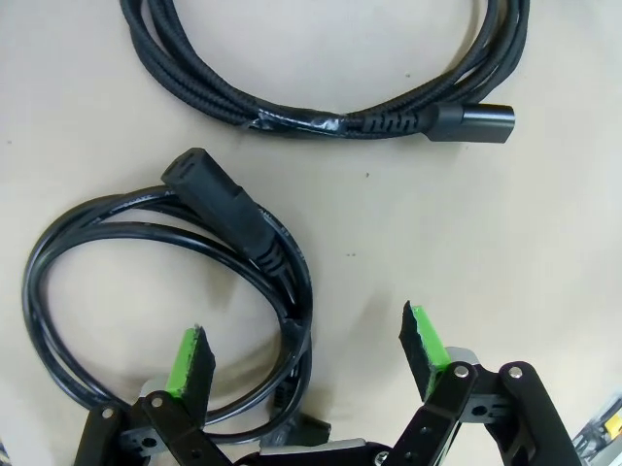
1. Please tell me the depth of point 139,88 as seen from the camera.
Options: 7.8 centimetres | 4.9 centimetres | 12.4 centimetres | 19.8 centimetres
12.4 centimetres
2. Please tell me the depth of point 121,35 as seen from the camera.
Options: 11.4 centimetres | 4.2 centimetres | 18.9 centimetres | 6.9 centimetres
11.4 centimetres
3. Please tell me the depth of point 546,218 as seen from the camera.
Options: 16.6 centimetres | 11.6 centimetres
16.6 centimetres
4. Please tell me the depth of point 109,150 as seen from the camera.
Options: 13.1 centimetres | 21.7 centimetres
13.1 centimetres
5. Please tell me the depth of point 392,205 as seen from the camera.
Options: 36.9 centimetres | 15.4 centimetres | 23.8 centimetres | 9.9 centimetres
15.4 centimetres
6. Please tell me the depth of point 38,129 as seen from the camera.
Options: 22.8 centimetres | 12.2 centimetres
12.2 centimetres
